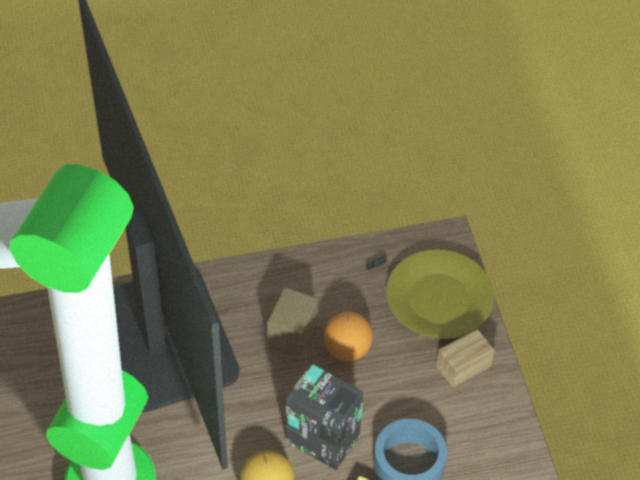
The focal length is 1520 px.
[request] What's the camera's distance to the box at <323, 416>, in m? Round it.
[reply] 2.0m.
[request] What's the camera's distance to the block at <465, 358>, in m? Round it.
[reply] 2.2m.
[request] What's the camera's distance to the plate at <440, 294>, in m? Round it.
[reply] 2.3m.
